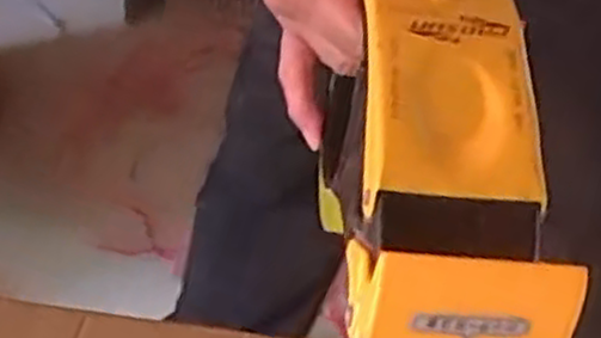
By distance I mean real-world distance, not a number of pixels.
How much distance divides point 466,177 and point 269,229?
22.76 inches

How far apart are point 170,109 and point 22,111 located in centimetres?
29.6

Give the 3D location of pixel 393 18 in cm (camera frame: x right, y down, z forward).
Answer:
(3.2, -5.2, 31.4)

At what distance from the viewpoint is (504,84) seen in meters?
0.31

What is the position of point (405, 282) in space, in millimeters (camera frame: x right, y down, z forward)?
(30, 33, 263)

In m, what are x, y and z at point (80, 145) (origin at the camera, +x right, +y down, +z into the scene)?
(-0.389, -0.042, 1.594)

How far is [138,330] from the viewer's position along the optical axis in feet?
1.76

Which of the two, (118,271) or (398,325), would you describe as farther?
(118,271)

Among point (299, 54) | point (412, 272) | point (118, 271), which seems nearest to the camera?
point (412, 272)

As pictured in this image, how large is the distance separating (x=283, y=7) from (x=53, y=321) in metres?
0.26

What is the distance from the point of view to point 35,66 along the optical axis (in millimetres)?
1651

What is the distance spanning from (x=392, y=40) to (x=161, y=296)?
4.297ft

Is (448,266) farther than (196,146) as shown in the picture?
No

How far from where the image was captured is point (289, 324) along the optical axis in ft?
2.92

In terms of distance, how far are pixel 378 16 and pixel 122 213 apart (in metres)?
1.32

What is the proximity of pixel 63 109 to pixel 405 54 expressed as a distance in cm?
137.1

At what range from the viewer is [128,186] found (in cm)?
161.6

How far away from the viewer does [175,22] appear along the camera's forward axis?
179.5cm

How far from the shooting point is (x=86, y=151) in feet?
5.24

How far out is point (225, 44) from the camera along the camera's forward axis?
1.80 meters

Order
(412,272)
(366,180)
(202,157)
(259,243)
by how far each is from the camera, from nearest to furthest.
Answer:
(412,272) → (366,180) → (259,243) → (202,157)

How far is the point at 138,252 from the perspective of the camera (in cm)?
157.6

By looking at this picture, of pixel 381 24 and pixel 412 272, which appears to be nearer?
pixel 412 272
